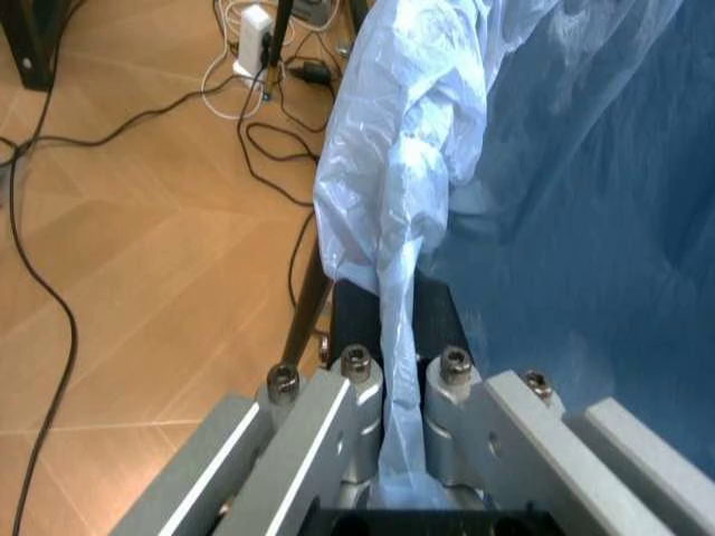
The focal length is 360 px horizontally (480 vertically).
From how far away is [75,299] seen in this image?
2.344ft

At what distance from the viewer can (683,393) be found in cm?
16.8

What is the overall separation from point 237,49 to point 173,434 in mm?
966

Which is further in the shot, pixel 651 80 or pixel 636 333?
pixel 636 333

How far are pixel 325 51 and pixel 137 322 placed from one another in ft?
3.298

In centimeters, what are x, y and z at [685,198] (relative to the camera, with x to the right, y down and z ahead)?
(14.4, -2.4, 15.7)

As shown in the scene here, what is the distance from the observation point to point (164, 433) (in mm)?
660

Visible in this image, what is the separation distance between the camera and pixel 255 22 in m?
1.047

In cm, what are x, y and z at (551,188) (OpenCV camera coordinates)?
(9.8, -3.1, 18.0)

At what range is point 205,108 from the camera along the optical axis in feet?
3.460

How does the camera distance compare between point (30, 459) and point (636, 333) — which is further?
point (30, 459)

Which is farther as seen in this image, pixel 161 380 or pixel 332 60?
pixel 332 60

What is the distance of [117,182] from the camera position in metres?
0.859

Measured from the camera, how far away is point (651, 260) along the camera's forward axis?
16.9 cm

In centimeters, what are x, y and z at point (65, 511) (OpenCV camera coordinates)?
(-46.6, 29.1, 57.2)

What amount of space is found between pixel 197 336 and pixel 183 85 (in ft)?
2.075

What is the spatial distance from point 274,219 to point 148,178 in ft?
1.036

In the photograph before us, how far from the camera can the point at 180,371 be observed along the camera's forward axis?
2.351ft

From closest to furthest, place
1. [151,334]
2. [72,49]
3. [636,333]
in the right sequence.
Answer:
1. [636,333]
2. [151,334]
3. [72,49]

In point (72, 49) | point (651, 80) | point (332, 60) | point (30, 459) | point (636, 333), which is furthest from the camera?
point (332, 60)

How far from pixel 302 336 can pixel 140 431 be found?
0.348 metres

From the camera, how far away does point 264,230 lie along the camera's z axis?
92.7 cm

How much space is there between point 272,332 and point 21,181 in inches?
23.78
